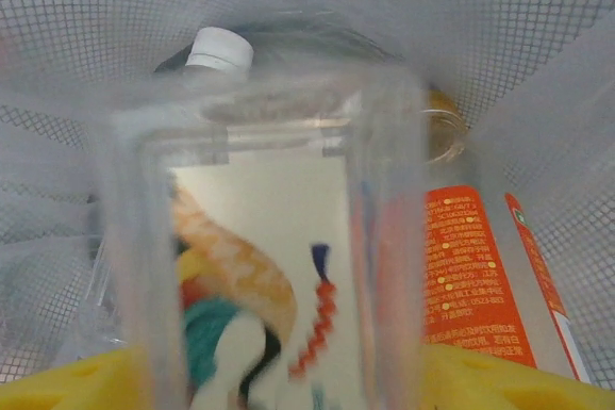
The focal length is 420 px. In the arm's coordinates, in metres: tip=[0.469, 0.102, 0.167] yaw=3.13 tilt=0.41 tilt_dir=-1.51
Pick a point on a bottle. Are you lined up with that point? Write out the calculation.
Bottle: pixel (493, 299)
Going straight down, the gripper lands at: (280, 366)
Error right in the picture ~ 0.064 m
Error up in the picture ~ 0.005 m
Picture right, in the arm's axes = (cos(yaw), sin(yaw)) = (cos(3.13), sin(3.13)) = (-1.000, 0.012)
Picture up, in the arm's axes = (-sin(yaw), cos(yaw)) = (-0.012, -1.000)
Move = error right * picture right + error up * picture up = 0.064 * (-1.000, 0.012) + 0.005 * (-0.012, -1.000) = (-0.064, -0.004) m
Target = tip + move = (0.469, 0.102) + (-0.064, -0.004) = (0.405, 0.098) m
Distance to move = sqrt((-0.064)**2 + (-0.004)**2) = 0.064 m
Lined up (within 0.02 m)? 0.064 >= 0.02, so no
